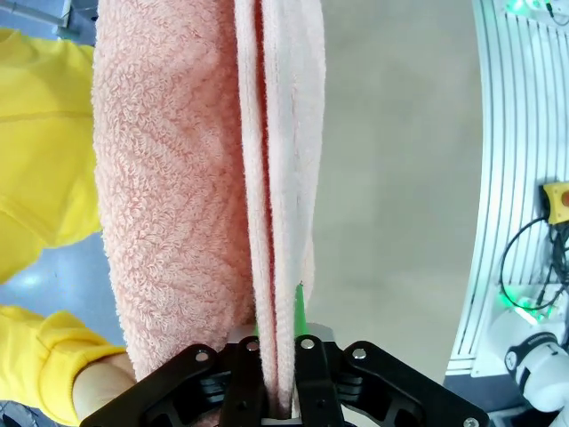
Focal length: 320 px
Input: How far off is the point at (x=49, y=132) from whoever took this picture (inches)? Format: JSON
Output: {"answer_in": 14.1}
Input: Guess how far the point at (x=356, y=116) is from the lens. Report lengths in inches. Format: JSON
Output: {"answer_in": 17.3}
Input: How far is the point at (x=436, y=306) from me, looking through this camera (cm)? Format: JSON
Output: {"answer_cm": 47.3}
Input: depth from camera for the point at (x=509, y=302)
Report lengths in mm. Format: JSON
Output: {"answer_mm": 572}
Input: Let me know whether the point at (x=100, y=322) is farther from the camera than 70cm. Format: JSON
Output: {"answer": true}
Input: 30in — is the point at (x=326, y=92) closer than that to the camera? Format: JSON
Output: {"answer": true}
